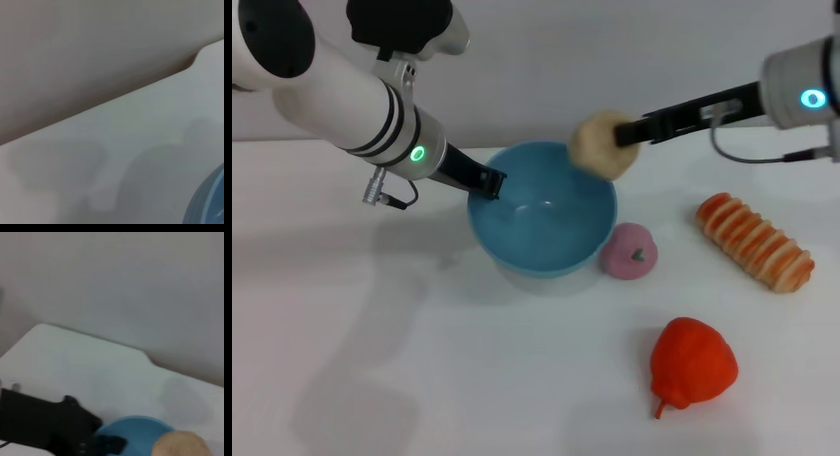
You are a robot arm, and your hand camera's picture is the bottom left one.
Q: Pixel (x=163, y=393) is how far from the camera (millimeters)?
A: roughly 470mm
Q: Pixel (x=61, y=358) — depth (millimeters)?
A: roughly 654mm
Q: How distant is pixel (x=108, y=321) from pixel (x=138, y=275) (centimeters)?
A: roughly 17.0cm
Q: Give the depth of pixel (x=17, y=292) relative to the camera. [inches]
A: roughly 26.2in
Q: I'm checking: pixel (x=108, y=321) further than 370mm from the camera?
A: yes
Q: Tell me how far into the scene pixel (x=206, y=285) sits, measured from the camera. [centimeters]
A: roughly 32.3cm
